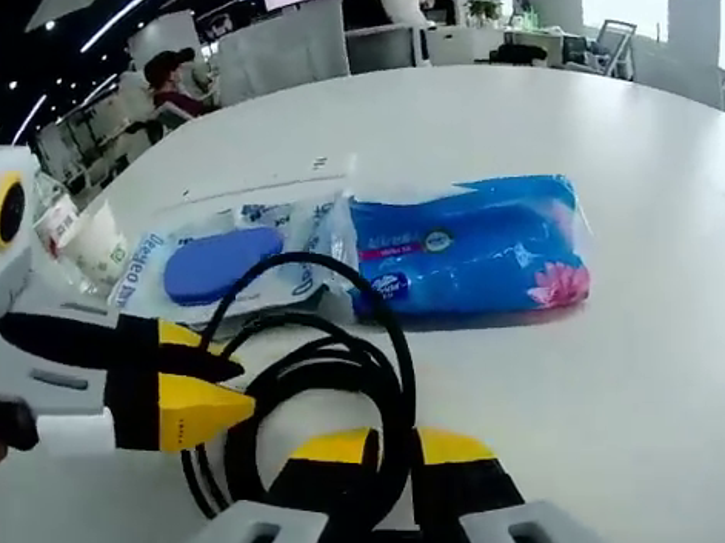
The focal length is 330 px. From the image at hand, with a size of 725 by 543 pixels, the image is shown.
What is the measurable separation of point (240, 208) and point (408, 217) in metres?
0.198

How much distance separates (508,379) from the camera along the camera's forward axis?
14.8 centimetres

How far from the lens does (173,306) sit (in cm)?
22.4

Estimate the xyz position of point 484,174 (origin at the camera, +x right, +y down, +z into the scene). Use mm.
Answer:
(115, -94, 287)

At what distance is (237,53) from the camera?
936 mm

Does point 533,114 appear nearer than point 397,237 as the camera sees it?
No

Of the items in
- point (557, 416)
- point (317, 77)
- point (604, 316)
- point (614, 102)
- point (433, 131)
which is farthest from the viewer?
point (317, 77)

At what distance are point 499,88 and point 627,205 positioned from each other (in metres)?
0.417

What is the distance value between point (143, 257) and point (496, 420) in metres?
0.312

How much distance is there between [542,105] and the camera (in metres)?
0.430

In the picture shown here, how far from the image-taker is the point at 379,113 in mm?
475

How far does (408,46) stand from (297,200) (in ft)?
5.918

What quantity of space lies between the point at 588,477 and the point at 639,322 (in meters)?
0.106

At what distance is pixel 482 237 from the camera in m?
0.177

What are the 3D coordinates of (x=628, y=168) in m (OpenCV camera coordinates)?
(0.303, -0.124, 0.268)

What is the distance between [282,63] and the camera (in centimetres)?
94.8

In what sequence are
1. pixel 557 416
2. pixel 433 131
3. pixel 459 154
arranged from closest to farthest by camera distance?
pixel 557 416 → pixel 459 154 → pixel 433 131

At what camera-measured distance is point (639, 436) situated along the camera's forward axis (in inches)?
4.11

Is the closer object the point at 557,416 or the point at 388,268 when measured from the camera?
the point at 557,416

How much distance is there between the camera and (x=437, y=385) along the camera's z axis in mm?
155

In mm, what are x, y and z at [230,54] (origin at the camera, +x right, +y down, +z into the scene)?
(-503, -805, 939)

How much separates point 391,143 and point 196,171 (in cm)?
32.3
